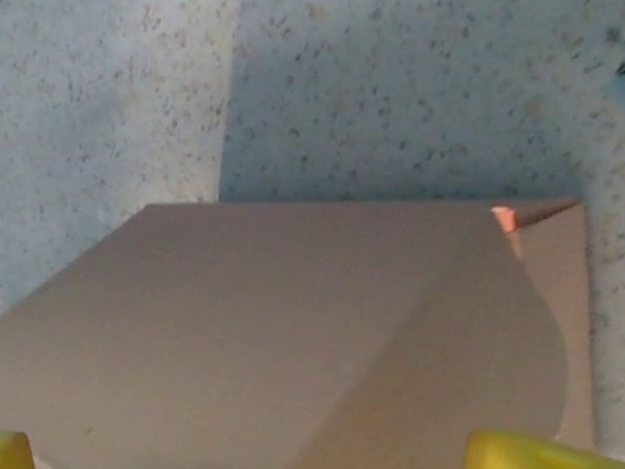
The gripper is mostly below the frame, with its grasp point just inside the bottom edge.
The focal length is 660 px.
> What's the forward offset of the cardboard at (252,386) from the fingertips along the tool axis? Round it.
About 0.04 m, forward only.
